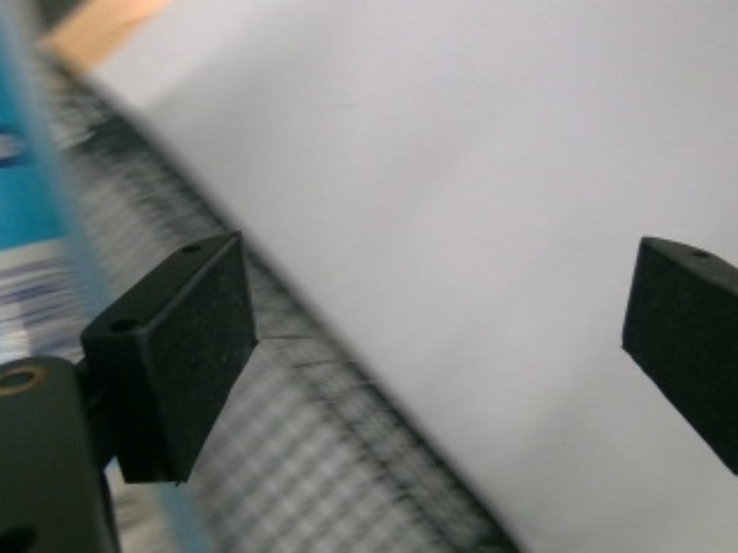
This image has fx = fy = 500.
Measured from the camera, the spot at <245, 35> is 294 mm away.
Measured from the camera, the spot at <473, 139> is 262 mm away.
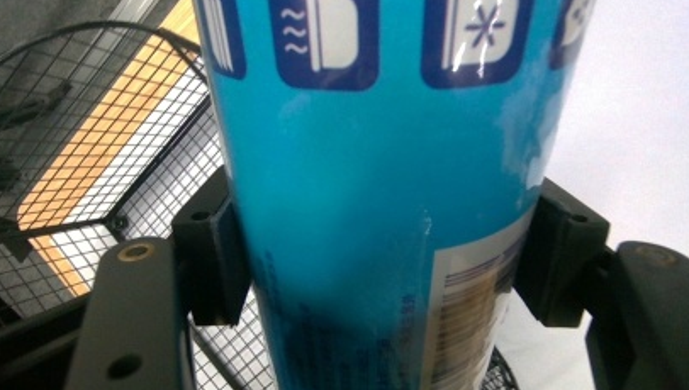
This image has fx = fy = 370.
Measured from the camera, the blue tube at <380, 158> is 55 mm away.
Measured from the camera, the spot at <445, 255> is 65 mm away.
